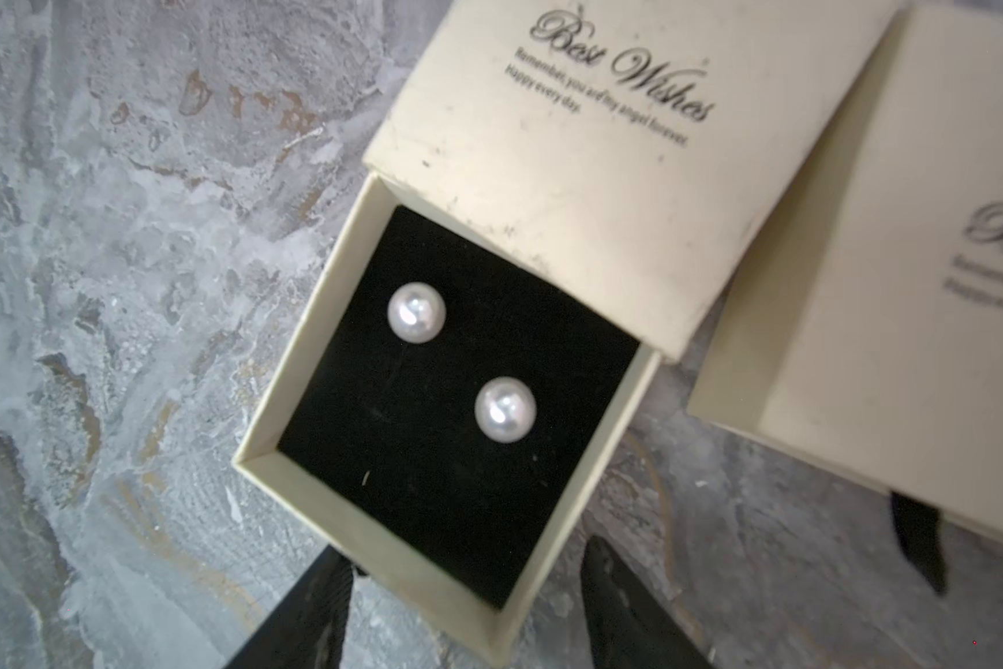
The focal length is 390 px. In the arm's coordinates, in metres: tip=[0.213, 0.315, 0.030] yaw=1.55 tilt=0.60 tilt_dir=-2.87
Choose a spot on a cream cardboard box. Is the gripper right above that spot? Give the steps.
Cream cardboard box: pixel (590, 148)
Spot straight below the gripper: (484, 536)
Offset right in the image ~ 0.028 m
Offset up in the image ~ 0.088 m
Image right, in the arm's axes = (cos(yaw), sin(yaw)) = (cos(1.55), sin(1.55)) = (0.021, 1.000)
Image up, in the arm's axes = (-sin(yaw), cos(yaw)) = (-1.000, 0.021)
Move = offset right * image right + offset up * image up = 0.028 * (0.021, 1.000) + 0.088 * (-1.000, 0.021) = (-0.087, 0.030) m
Goal = tip + move = (0.213, 0.315) + (-0.087, 0.030) = (0.126, 0.345) m
Distance to move = sqrt((-0.087)**2 + 0.030**2) = 0.092 m
Lined up (within 0.02 m)? 0.092 >= 0.02, so no
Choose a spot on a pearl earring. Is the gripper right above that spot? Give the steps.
Pearl earring: pixel (417, 309)
Spot straight below the gripper: (484, 536)
Offset right in the image ~ -0.013 m
Offset up in the image ~ 0.058 m
Image right, in the arm's axes = (cos(yaw), sin(yaw)) = (cos(1.55), sin(1.55)) = (0.021, 1.000)
Image up, in the arm's axes = (-sin(yaw), cos(yaw)) = (-1.000, 0.021)
Move = offset right * image right + offset up * image up = -0.013 * (0.021, 1.000) + 0.058 * (-1.000, 0.021) = (-0.058, -0.012) m
Goal = tip + move = (0.213, 0.315) + (-0.058, -0.012) = (0.155, 0.303) m
Distance to move = sqrt((-0.058)**2 + (-0.012)**2) = 0.059 m
Lined up (within 0.02 m)? 0.059 >= 0.02, so no
